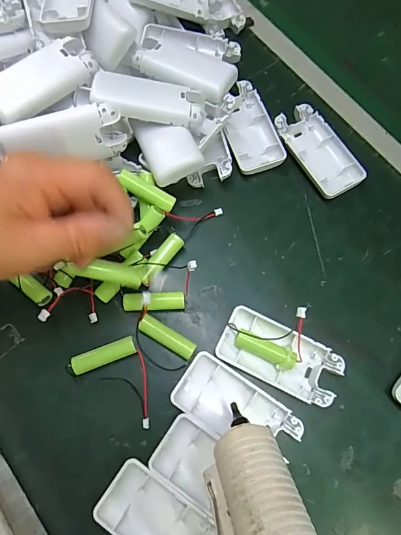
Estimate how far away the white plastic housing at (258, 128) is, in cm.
35.6
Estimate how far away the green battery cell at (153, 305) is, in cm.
30.6
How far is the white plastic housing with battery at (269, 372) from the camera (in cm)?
29.3
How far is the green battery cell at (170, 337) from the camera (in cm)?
29.8
